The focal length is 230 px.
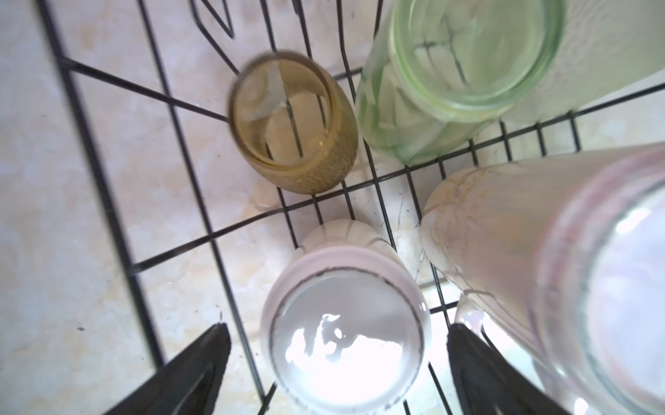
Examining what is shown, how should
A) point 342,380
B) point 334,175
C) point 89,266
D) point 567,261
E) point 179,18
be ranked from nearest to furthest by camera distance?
point 567,261 → point 342,380 → point 334,175 → point 179,18 → point 89,266

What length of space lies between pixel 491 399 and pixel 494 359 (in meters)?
0.010

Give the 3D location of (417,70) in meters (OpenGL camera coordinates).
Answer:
(0.031, 0.049, -0.092)

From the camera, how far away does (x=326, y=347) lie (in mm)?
107

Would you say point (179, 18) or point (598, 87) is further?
point (179, 18)

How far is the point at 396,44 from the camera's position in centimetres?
9.0

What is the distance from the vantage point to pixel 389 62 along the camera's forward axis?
0.097 meters

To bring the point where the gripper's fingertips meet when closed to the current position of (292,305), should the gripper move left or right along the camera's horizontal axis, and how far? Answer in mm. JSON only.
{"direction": "left", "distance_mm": 19}

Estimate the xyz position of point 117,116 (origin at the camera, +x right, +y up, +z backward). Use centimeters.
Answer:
(-19.8, 7.5, -20.9)

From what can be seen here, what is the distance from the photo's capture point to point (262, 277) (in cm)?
21.5

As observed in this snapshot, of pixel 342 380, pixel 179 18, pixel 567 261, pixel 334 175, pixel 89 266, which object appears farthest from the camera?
pixel 89 266

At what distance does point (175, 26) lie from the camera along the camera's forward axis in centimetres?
20.0

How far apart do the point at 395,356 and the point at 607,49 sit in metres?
0.154

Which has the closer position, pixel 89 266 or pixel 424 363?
pixel 424 363

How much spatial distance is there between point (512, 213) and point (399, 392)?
8.9 centimetres

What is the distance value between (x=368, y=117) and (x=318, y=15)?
110 mm

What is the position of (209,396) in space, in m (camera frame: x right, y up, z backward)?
(-0.046, -0.064, -0.083)

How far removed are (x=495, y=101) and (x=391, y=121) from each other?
45 millimetres

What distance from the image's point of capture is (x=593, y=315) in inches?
2.58

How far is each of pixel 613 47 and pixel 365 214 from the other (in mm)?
158

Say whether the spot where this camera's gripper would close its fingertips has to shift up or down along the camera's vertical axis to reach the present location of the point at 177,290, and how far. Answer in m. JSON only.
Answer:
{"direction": "down", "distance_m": 0.024}

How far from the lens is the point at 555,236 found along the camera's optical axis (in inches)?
2.79

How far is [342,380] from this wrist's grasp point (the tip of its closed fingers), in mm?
30

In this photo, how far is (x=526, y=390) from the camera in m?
0.062

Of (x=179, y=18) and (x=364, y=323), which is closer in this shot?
(x=364, y=323)

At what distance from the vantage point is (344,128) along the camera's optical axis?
0.111 metres

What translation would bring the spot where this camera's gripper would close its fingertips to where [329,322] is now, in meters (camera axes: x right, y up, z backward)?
(-0.003, 0.001, -0.012)
